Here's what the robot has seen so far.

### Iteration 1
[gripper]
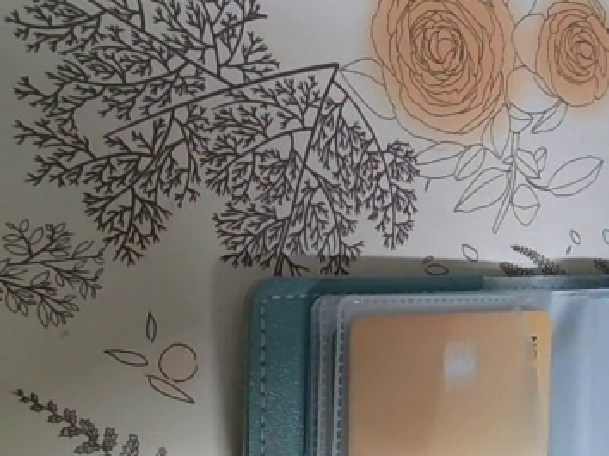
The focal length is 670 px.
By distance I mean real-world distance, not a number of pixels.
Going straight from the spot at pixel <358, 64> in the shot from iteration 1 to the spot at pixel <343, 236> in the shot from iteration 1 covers 0.036 m.
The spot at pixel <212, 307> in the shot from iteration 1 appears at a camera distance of 0.127 m.

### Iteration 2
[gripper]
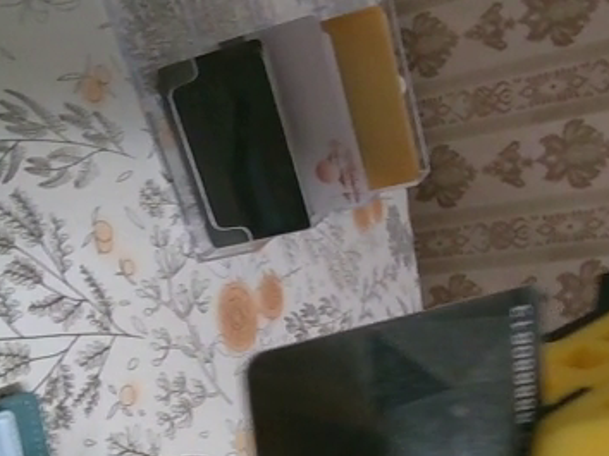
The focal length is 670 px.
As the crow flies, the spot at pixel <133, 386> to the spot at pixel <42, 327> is 0.055 m.
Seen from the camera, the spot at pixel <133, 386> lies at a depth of 0.283 m.

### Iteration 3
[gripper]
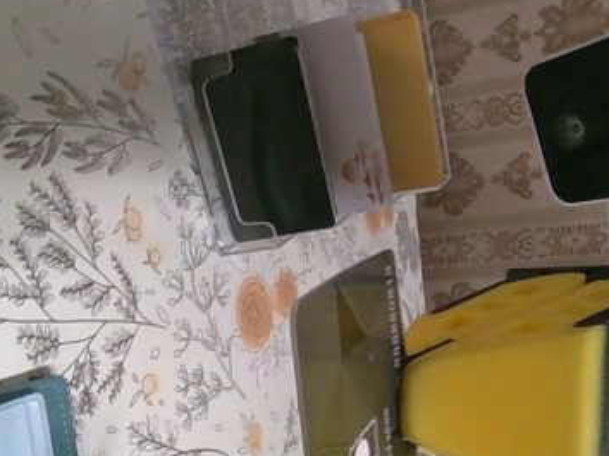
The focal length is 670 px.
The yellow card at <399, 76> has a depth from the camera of 0.341 m.
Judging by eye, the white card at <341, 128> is 0.333 m from the camera.
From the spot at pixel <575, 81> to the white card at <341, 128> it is 0.160 m.

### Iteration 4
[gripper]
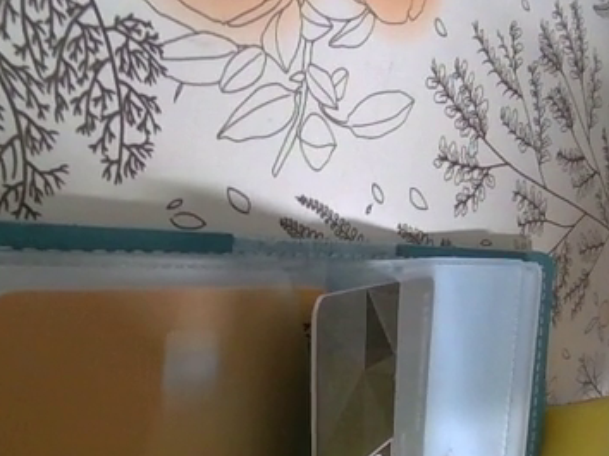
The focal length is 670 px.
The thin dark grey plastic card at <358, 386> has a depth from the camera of 0.112 m.
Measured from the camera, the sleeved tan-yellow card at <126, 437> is 0.092 m away.
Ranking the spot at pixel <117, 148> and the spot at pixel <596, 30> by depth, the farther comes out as the spot at pixel <596, 30>.
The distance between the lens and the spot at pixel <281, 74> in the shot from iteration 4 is 0.115 m.

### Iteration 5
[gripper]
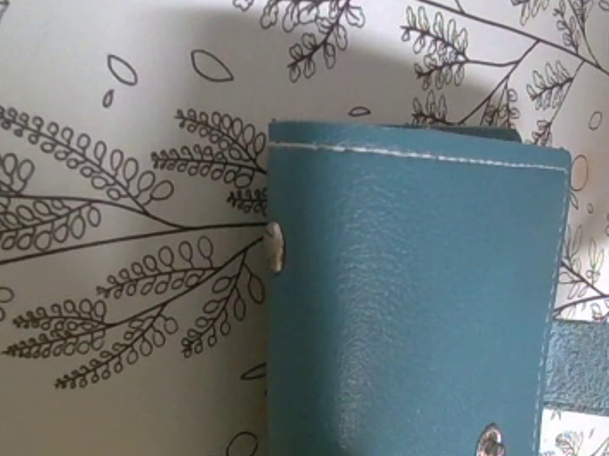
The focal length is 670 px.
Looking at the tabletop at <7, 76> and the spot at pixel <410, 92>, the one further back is the spot at pixel <410, 92>.
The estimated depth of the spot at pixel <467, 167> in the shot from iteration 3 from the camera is 0.719 m.
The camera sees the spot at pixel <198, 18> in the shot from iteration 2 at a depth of 0.371 m.
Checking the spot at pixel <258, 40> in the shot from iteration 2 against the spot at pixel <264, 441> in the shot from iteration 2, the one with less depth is the spot at pixel <264, 441> in the shot from iteration 2.
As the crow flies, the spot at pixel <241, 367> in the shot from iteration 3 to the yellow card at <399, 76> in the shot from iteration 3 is 0.169 m.
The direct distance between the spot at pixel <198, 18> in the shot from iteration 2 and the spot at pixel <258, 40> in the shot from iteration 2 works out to 0.076 m.
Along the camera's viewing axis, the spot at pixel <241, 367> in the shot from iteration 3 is 0.348 m out.
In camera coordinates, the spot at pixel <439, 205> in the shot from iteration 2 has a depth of 0.727 m.
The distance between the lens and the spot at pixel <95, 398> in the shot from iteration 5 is 0.087 m.
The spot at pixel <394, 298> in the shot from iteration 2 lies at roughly 0.607 m from the camera.
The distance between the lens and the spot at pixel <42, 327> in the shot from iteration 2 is 0.243 m.
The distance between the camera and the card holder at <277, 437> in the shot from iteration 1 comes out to 0.124 m.
